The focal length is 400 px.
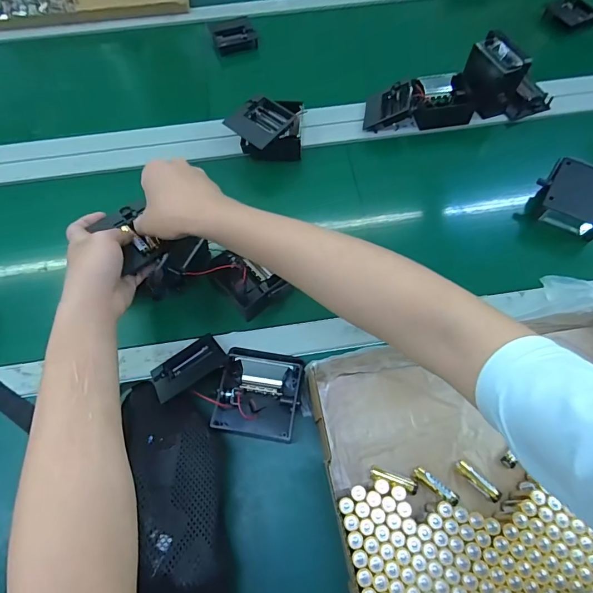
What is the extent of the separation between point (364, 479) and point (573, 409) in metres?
0.25

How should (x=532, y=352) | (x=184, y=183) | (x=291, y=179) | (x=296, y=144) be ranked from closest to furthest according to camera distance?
(x=532, y=352)
(x=184, y=183)
(x=296, y=144)
(x=291, y=179)

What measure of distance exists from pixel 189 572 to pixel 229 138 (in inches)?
21.53

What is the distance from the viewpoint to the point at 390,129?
0.66 m

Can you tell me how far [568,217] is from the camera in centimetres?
55.5

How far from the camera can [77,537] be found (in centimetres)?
28.2

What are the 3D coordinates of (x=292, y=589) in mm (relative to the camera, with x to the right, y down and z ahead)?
(-4, 287, 395)

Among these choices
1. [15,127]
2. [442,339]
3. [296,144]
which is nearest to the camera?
[442,339]

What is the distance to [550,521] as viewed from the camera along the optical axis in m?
0.37

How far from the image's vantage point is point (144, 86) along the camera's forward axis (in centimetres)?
114.5

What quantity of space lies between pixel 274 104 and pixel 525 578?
0.64 m

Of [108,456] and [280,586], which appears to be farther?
[280,586]

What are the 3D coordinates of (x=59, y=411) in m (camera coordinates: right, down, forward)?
(-0.191, 0.093, 0.326)

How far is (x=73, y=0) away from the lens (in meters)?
0.86

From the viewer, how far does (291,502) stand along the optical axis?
42.7cm

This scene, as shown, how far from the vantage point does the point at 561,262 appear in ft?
2.01

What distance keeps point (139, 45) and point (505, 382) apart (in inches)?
47.14

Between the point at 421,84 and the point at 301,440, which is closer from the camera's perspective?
the point at 301,440

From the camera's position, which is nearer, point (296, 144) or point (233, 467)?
point (233, 467)

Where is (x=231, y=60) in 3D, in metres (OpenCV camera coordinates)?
(-0.131, -0.473, 0.808)

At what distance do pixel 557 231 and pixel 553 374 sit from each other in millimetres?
423

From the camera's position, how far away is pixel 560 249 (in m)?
0.60

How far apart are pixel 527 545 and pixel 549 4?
0.95 m
